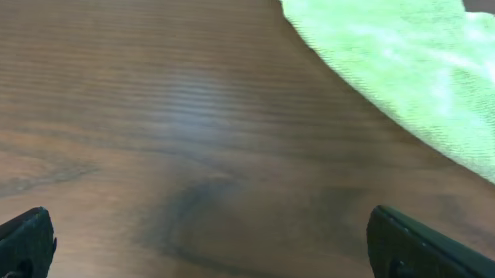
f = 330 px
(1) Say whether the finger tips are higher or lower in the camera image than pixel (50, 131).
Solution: lower
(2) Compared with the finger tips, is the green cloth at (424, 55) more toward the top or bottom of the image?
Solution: top
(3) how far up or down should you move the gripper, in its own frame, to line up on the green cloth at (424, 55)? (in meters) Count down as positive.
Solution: -0.016
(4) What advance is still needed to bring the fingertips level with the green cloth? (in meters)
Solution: 0.144
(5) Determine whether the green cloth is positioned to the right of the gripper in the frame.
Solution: yes
